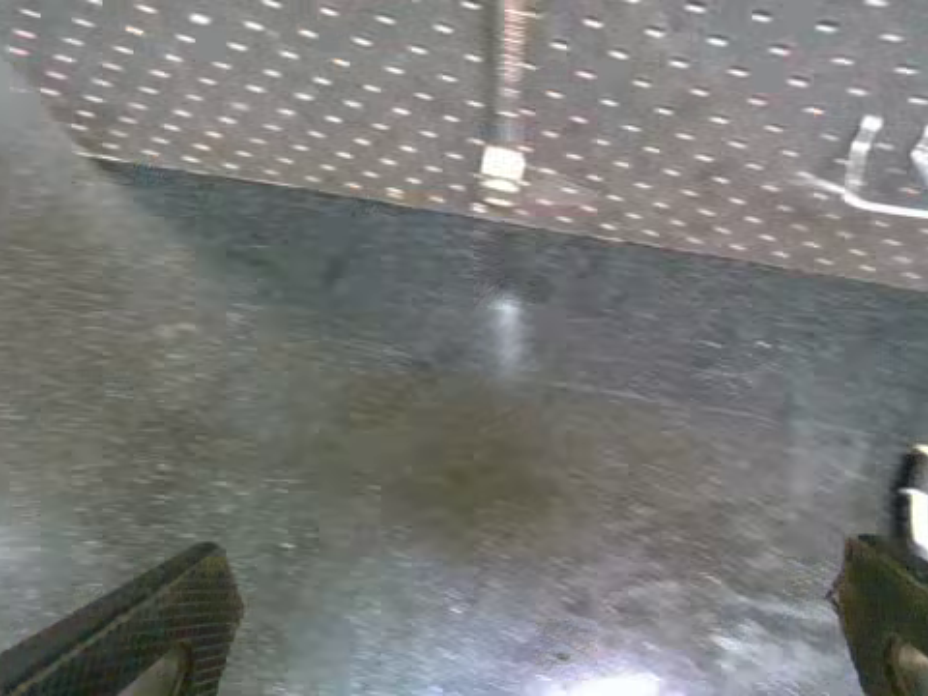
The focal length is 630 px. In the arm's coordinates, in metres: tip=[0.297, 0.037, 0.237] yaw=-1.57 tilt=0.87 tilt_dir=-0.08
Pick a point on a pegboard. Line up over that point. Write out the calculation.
Pegboard: pixel (696, 99)
Spot straight below the gripper: (503, 603)
Offset right in the picture ≈ 0.075 m
Offset up in the picture ≈ 0.212 m
Picture right, in the arm's axes = (cos(yaw), sin(yaw)) = (cos(-1.57), sin(-1.57)) = (0.001, -1.000)
Picture up, in the arm's axes = (-sin(yaw), cos(yaw)) = (1.000, 0.001)
Move = offset right · picture right + offset up · picture up = 0.075 · (0.001, -1.000) + 0.212 · (1.000, 0.001) = (0.212, -0.075) m
Goal = tip + move = (0.297, 0.037) + (0.212, -0.075) = (0.509, -0.038) m
Distance to move = √(0.212² + (-0.075)²) = 0.225 m
Already lined up (within 0.02 m)? 0.225 ≥ 0.02, so no
